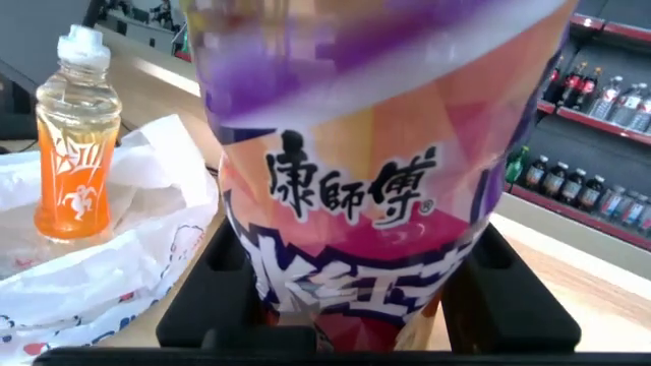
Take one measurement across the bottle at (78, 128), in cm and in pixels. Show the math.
Actual span ≈ 21.9 cm
Edges: (77, 238), (79, 26)
Span in the image = √((79 - 77)² + (238 - 26)²) = 212 px
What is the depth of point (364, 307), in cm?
7.3
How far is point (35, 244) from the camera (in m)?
0.35
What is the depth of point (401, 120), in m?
0.05
